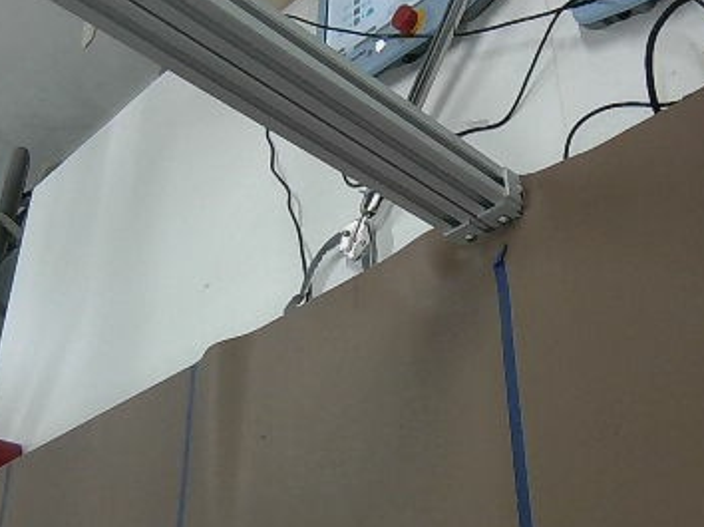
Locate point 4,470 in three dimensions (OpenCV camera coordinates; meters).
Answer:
(-0.445, 0.267, 1.206)

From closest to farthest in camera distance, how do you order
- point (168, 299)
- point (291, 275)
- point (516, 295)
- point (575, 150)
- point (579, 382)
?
point (579, 382)
point (516, 295)
point (575, 150)
point (291, 275)
point (168, 299)

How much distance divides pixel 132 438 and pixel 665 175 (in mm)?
643

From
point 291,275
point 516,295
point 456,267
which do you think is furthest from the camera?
point 291,275

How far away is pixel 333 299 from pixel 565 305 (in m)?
0.257

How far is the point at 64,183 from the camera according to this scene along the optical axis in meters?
1.744

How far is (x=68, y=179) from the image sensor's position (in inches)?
68.16

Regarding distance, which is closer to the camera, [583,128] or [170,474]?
[583,128]

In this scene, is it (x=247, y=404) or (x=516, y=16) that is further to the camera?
(x=516, y=16)

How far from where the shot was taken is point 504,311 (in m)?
0.658

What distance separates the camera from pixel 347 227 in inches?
39.37

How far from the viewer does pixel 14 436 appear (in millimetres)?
1480

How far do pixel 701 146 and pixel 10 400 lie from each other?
1.282 meters

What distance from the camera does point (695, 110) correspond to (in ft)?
1.956

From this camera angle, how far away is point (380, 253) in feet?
3.159

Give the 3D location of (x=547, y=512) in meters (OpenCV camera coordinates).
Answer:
(0.123, 0.157, 0.567)

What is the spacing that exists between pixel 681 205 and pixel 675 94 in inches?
8.13

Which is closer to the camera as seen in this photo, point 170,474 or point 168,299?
point 170,474

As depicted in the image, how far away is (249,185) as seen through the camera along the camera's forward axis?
1.226 meters

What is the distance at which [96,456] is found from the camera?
1036 millimetres

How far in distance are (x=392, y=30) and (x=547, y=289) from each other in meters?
0.508

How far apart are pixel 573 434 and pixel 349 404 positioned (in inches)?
8.91

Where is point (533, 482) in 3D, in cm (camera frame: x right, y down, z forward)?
(11.8, 14.2, 58.3)
